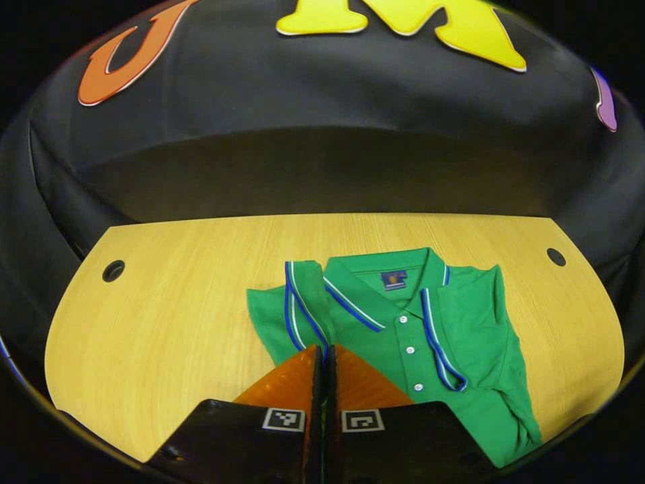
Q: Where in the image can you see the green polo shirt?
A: column 436, row 349
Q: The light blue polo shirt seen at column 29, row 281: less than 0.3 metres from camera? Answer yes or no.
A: Light blue polo shirt not visible.
